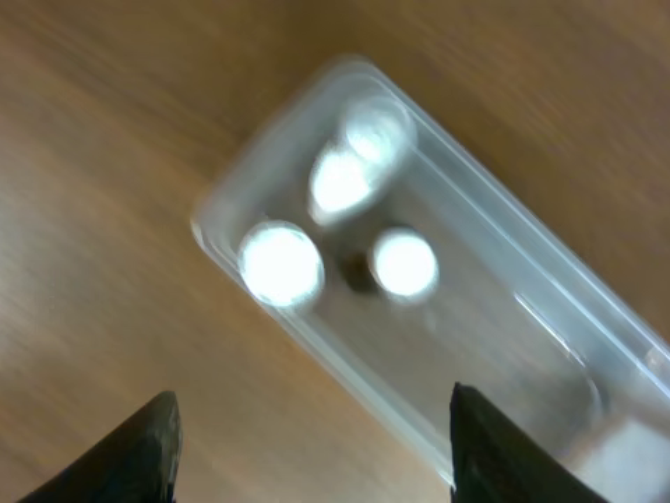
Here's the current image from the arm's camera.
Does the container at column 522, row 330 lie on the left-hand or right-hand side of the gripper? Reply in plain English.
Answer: Aligning the TCP with the container at column 522, row 330 requires a shift to the right.
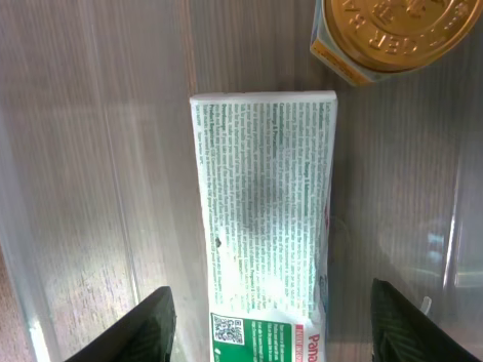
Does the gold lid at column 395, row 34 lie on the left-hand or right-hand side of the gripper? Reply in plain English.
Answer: Aligning the TCP with the gold lid at column 395, row 34 requires a shift to the right.
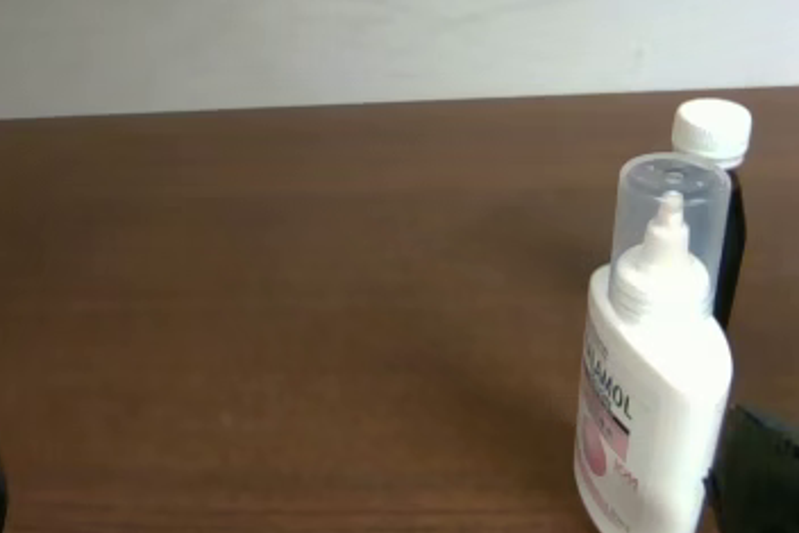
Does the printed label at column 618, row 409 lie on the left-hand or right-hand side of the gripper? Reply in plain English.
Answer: Aligning the TCP with the printed label at column 618, row 409 requires a shift to the right.
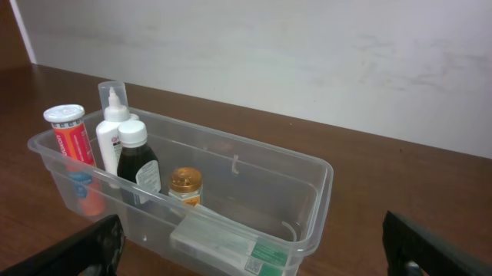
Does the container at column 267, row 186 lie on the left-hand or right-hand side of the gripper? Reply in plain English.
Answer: Aligning the TCP with the container at column 267, row 186 requires a shift to the right.
